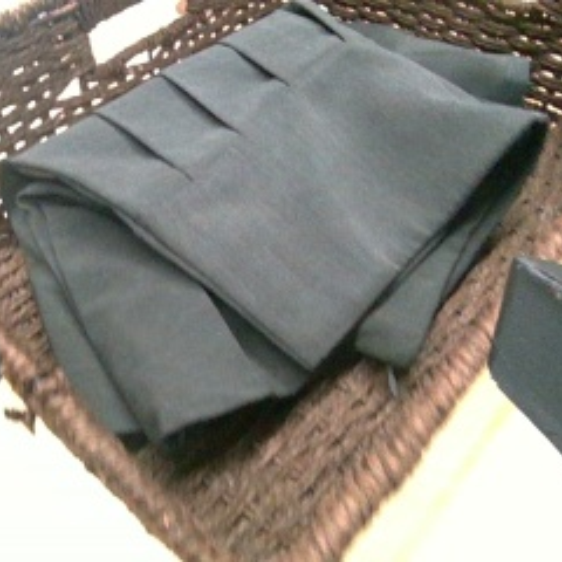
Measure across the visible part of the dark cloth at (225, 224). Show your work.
Real span ≈ 27.9 cm
Edge pixels: (36, 288), (542, 119)
Span in pixels = sqrt((542 - 36)^2 + (288 - 119)^2) = 533 px
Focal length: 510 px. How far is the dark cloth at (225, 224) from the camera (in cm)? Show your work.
Depth = focal length * real span / span in pixels = 510 * 27.9 / 533 = 26.7 cm
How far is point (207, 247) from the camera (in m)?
0.254
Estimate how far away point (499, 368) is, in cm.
8.8
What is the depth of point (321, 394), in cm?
25.3
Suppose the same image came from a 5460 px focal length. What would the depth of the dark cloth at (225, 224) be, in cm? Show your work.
Depth = focal length * real span / span in pixels = 5460 * 27.9 / 533 = 285.8 cm
